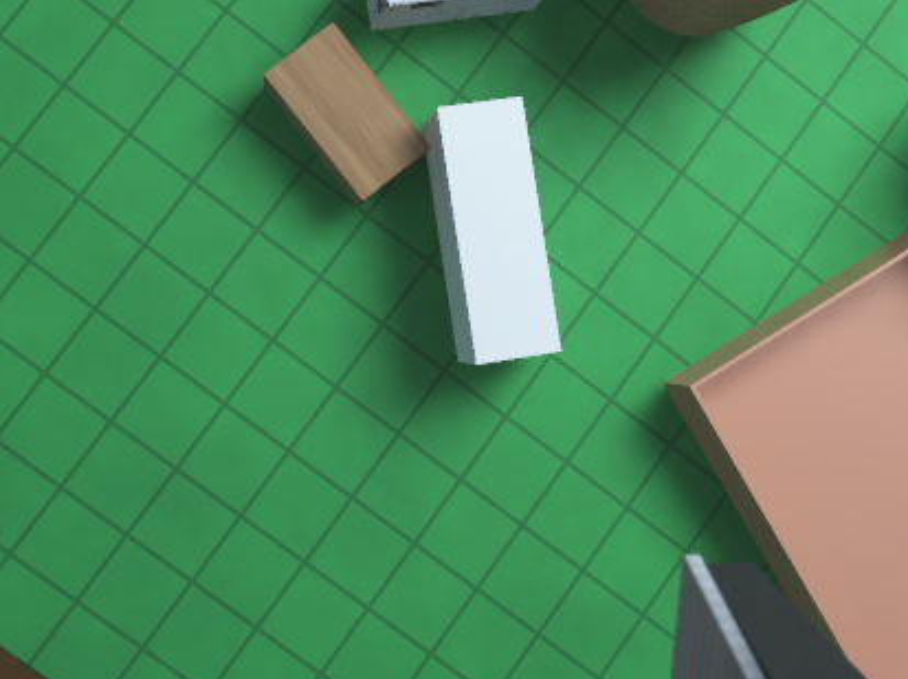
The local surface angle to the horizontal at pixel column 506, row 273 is 0 deg.
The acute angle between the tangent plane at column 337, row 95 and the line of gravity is 90 deg.
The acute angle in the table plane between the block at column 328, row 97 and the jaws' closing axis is 52 deg.
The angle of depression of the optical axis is 80 deg.
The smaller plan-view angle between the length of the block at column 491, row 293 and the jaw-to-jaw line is 82 deg.
